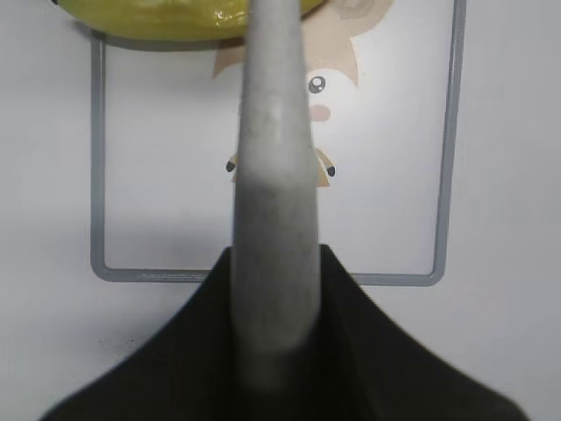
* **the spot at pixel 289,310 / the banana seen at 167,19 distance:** 19 cm
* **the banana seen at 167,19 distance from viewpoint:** 23 cm
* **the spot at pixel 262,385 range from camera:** 9 cm
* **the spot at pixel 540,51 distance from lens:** 27 cm
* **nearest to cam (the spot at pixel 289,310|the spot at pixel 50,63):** the spot at pixel 289,310
